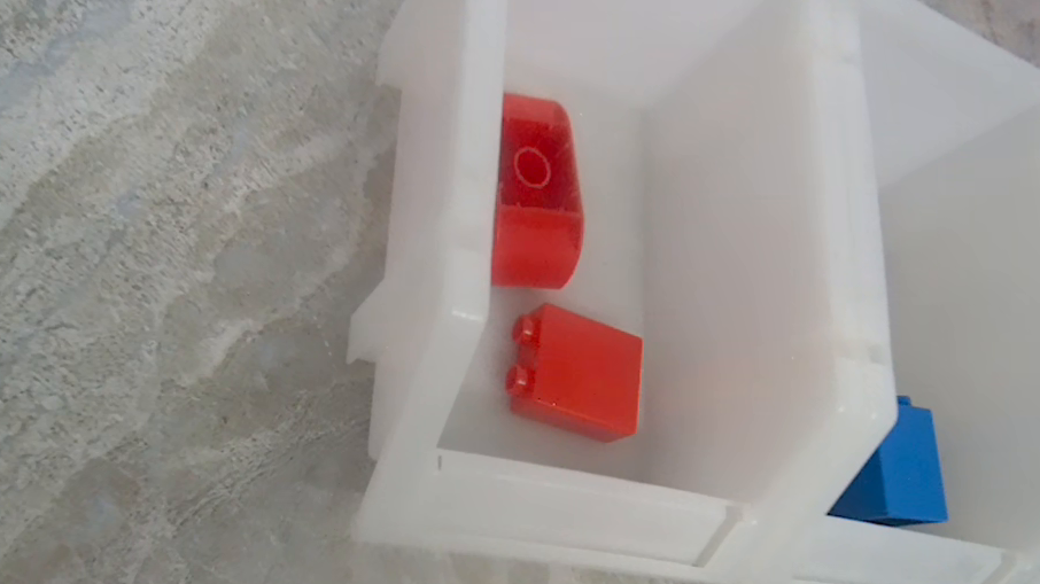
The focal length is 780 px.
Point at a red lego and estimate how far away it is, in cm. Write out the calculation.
Pixel: (579, 361)
Edges: (516, 354), (639, 392)
Span in the image = sqrt((639 - 516)^2 + (392 - 354)^2) = 129 px
Physical span ≈ 4.2 cm
Depth = focal length * physical span / span in the image = 780 * 4.2 / 129 = 25.4 cm
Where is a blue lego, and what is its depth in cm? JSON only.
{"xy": [892, 496], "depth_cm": 26.5}
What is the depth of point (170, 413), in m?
0.209
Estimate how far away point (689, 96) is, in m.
0.278
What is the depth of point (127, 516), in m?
0.199
